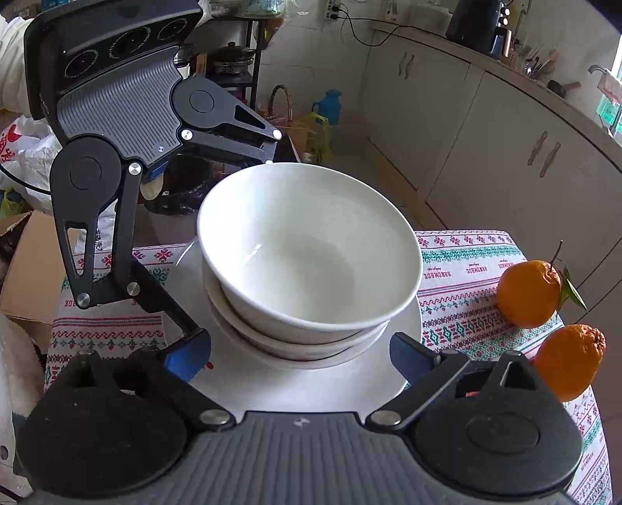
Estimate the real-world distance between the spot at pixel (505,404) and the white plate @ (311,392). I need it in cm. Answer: 15.4 cm
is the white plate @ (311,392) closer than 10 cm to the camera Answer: No
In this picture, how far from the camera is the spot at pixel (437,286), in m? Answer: 0.286 m
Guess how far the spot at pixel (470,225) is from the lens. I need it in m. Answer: 1.016 m
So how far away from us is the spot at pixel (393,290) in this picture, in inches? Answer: 4.9 in
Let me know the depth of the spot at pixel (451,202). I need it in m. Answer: 1.094 m
